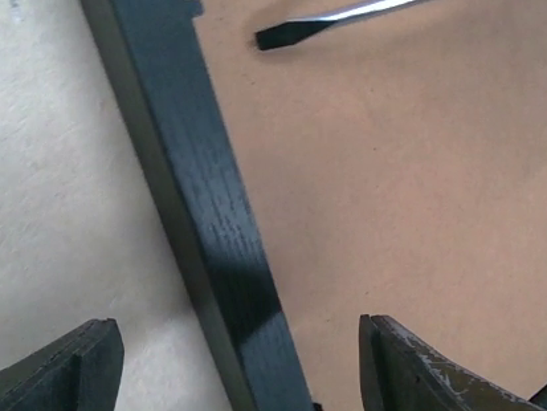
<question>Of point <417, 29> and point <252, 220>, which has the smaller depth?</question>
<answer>Closer: point <252, 220></answer>
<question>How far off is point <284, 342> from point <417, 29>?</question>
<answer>Approximately 11.0 cm.</answer>
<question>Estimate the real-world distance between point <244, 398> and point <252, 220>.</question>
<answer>Around 5.8 cm.</answer>
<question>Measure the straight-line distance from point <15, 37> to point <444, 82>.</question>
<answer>Just about 13.5 cm.</answer>
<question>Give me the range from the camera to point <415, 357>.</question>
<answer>Around 10.8 cm.</answer>
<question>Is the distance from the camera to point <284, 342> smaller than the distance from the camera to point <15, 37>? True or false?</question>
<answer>false</answer>
